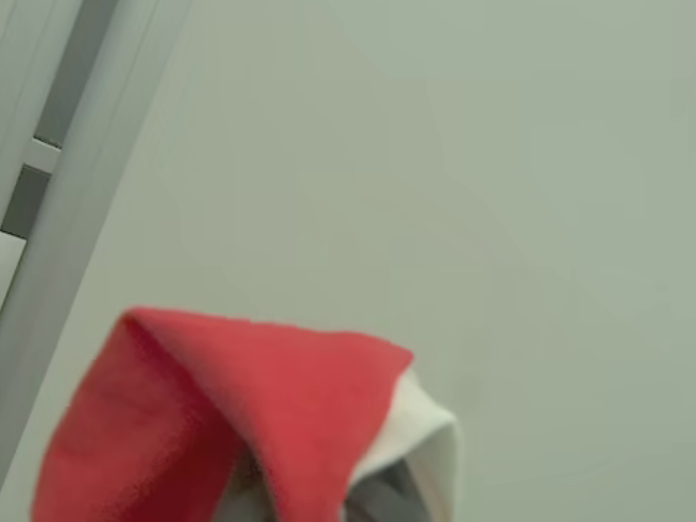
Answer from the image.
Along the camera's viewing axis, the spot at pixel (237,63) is 41.6 centimeters out.
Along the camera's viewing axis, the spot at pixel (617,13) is 58.2 centimeters out.
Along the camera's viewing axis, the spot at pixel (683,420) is 79.2 centimeters out.
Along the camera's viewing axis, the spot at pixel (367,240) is 49.5 centimeters out.
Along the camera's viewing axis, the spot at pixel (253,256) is 44.9 centimeters out.
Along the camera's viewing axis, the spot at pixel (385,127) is 48.3 centimeters out.
